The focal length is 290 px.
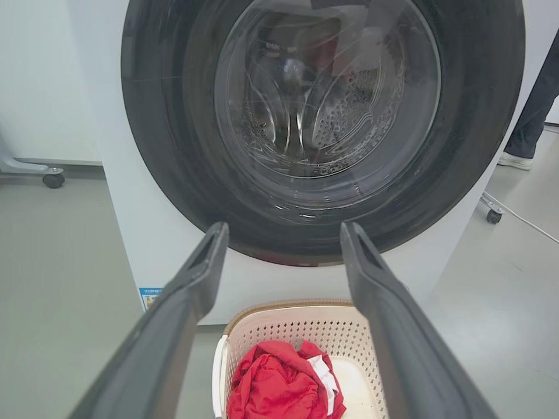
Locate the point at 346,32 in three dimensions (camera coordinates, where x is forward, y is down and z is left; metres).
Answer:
(0.344, -0.211, -0.080)

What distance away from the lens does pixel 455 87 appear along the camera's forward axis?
367mm

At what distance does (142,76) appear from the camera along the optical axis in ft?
1.02

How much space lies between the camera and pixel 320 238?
452 millimetres

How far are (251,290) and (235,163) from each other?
25.7cm

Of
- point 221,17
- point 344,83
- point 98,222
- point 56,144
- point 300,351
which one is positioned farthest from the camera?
point 56,144

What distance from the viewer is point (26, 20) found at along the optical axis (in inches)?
33.78

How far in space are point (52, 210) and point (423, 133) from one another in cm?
108.8

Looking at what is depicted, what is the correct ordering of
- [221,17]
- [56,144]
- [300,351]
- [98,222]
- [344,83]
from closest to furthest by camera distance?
1. [221,17]
2. [344,83]
3. [300,351]
4. [98,222]
5. [56,144]

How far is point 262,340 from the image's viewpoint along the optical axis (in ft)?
1.69

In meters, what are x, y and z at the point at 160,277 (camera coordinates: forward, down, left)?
(0.495, 0.121, 0.209)

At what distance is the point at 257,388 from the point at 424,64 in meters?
0.51

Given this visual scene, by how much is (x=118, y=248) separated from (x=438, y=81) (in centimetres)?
83.4

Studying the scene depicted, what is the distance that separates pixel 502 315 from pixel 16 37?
5.547 ft

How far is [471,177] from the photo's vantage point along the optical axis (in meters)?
0.42

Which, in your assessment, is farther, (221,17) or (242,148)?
(242,148)

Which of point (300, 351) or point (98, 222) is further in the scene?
point (98, 222)

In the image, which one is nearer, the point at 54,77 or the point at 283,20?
the point at 283,20

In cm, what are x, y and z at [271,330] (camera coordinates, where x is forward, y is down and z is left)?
(51.9, 22.7, 1.4)

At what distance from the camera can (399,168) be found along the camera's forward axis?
443 mm

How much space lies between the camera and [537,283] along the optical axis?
89.0 centimetres

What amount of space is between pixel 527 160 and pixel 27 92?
2.69 meters

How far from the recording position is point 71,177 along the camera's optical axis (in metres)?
1.13
